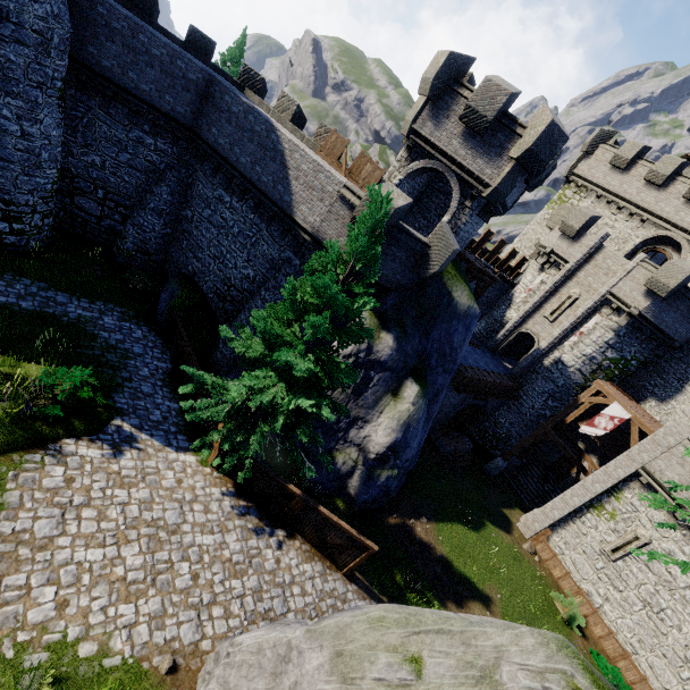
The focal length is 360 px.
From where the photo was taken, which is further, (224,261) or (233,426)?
(224,261)

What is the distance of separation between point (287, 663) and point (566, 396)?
25649 millimetres

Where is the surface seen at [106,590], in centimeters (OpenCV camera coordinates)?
(-514, 528, 795)

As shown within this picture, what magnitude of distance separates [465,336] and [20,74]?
70.1 feet

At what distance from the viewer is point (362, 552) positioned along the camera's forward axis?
41.1 ft

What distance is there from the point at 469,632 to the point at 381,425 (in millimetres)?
10798

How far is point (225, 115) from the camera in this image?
1649cm

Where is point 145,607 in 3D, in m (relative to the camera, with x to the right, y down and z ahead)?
(-4.41, 5.81, 8.17)

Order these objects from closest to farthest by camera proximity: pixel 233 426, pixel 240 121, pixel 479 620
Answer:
pixel 479 620
pixel 233 426
pixel 240 121

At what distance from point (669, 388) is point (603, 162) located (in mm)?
18117

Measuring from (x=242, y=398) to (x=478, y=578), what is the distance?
15497 millimetres

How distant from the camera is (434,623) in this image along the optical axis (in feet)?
20.3

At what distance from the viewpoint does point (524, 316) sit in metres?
27.4

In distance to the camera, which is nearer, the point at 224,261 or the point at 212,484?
the point at 212,484

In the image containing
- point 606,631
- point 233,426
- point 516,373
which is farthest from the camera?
point 516,373

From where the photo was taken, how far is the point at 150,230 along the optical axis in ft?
62.9

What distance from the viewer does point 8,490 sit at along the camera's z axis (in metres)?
8.11

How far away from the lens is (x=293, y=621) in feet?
24.5

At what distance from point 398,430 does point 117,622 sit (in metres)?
11.8

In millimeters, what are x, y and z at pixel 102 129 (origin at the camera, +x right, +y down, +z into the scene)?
(-11450, -10175, 17163)

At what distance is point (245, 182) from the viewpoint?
16.9 m

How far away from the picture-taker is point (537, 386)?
2636 centimetres
